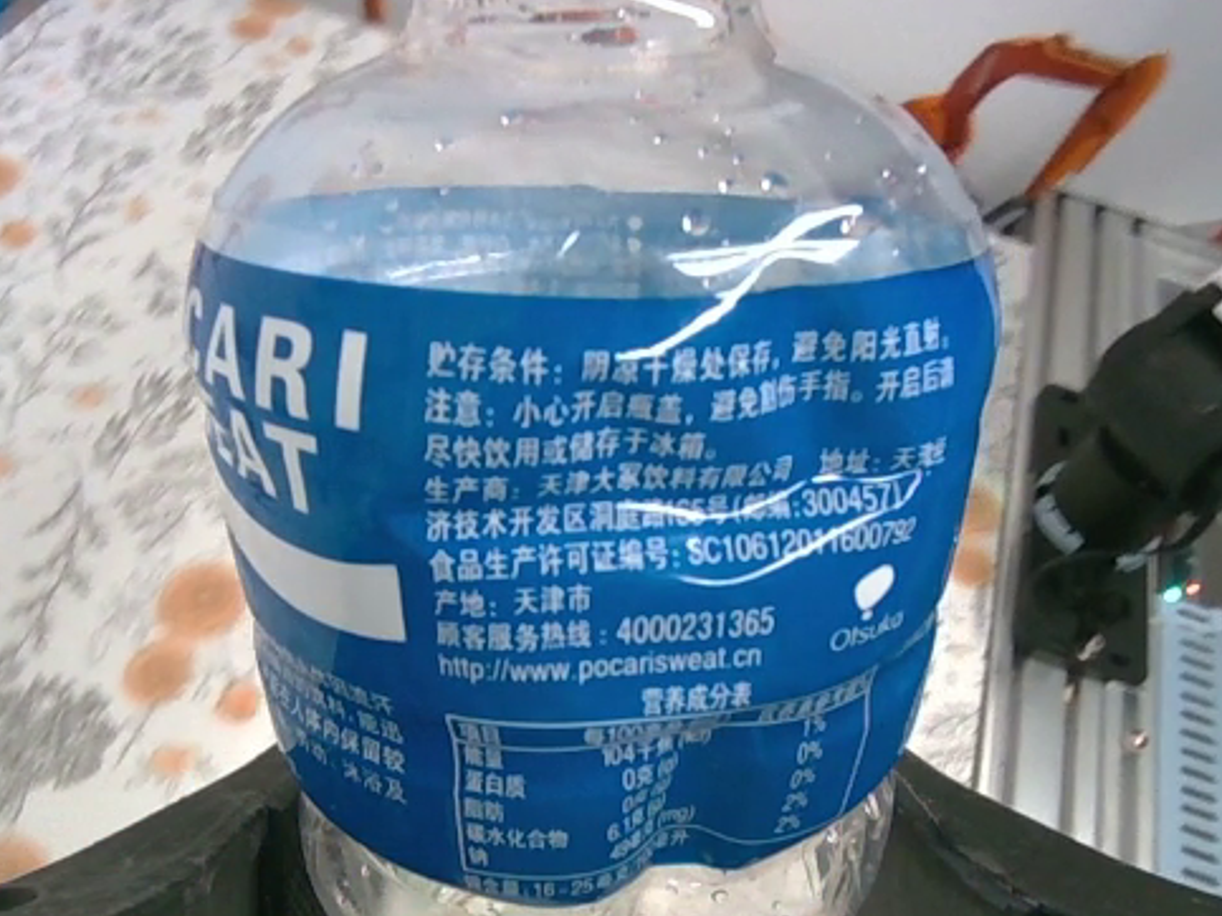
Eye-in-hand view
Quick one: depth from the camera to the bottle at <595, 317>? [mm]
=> Around 55 millimeters.
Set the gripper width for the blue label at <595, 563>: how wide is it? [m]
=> About 0.051 meters across.
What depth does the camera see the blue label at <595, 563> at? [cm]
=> Depth: 6.1 centimeters.
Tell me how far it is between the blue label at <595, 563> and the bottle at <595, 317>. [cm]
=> About 1.5 centimeters, straight-line.
